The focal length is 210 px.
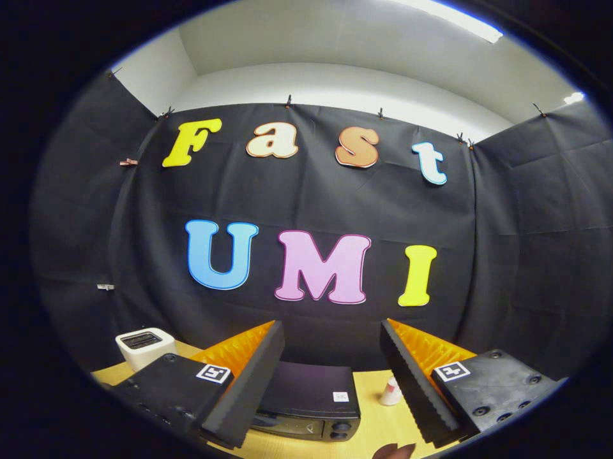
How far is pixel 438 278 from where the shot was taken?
788 mm

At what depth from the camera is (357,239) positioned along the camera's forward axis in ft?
2.703

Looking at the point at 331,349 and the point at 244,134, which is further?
the point at 244,134

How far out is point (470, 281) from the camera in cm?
77.8

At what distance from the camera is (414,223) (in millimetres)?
832

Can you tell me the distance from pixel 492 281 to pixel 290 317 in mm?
954

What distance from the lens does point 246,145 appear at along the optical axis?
2.962 feet

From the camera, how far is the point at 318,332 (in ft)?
2.512

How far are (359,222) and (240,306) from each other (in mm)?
641

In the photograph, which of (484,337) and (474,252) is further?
(474,252)

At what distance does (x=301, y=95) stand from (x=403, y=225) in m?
0.991

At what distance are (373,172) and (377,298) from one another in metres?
0.631

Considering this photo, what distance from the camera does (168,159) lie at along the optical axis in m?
0.907

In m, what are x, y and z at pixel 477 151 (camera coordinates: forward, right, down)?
(0.854, 0.995, -0.564)

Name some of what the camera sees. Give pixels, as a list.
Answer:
- white slot toaster [144, 347]
- black toaster oven [309, 400]
- wooden table [373, 428]
- pinkish cap [391, 391]

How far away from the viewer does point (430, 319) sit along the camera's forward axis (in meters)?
0.757

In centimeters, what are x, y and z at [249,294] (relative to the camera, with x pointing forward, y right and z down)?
(80.0, -23.7, 29.9)
